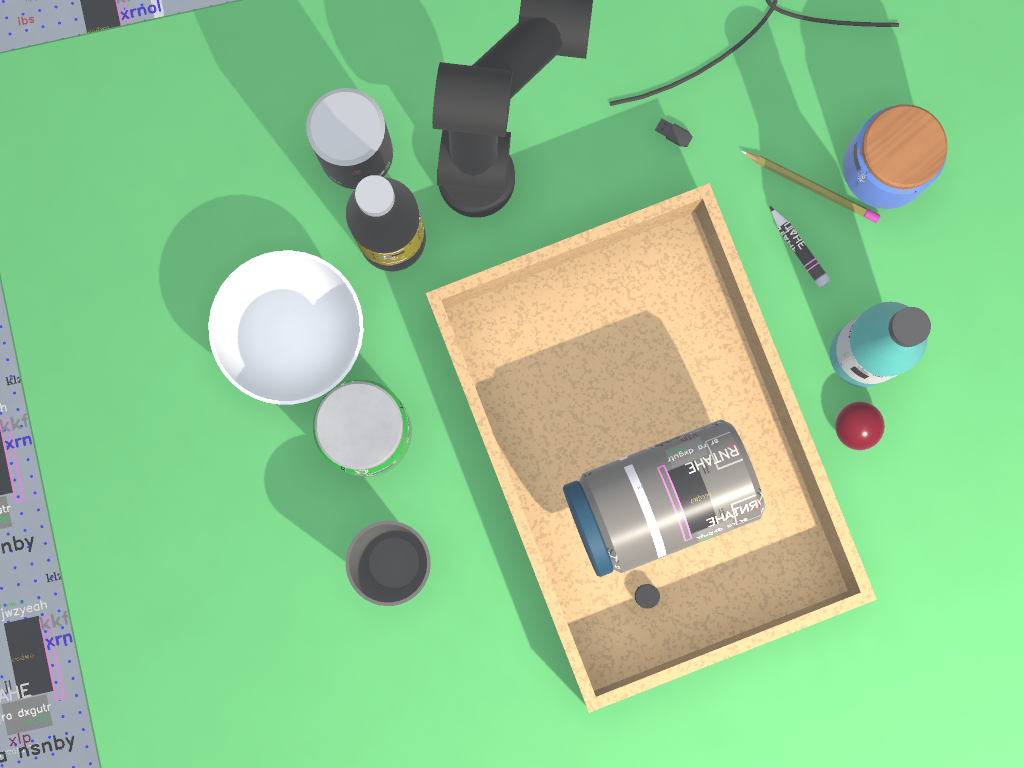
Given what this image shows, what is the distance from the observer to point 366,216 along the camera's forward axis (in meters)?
1.684

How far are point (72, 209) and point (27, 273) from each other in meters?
0.069

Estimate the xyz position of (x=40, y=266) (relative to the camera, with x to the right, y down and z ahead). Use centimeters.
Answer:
(-41.9, -10.4, 188.2)

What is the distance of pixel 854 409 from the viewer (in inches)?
72.12

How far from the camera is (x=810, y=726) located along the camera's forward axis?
1847mm

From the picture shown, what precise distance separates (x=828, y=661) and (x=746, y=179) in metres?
0.431

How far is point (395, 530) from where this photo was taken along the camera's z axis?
181.0 cm

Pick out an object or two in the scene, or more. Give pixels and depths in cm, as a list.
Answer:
- USB stick [674,133]: 187.9 cm
- ball [859,425]: 182.5 cm

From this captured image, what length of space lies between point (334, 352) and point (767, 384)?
381 millimetres

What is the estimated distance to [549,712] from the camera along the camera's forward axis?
184.9 centimetres

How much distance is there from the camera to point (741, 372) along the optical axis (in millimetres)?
1869

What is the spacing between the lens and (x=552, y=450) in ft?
6.115

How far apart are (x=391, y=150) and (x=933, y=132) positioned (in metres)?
0.467

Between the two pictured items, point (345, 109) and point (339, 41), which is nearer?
point (345, 109)

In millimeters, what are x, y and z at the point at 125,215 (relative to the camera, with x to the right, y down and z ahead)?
(-344, -150, 1885)

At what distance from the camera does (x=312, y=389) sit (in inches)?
72.67

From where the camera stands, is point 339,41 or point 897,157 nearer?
point 897,157
